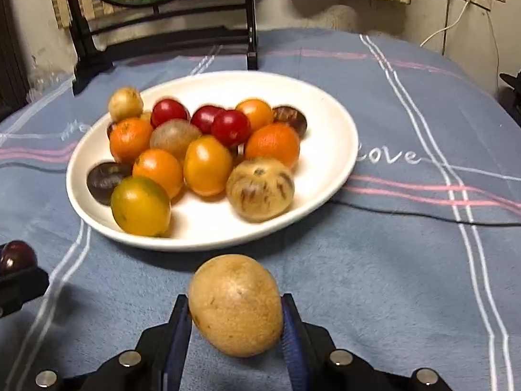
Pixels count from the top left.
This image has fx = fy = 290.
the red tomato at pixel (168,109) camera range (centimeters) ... 22.7
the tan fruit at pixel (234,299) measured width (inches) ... 1.3
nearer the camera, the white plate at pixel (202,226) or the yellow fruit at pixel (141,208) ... yellow fruit
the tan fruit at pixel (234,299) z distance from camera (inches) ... 3.9
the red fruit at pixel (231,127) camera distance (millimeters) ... 205
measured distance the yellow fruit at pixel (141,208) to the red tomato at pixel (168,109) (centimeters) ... 10.5
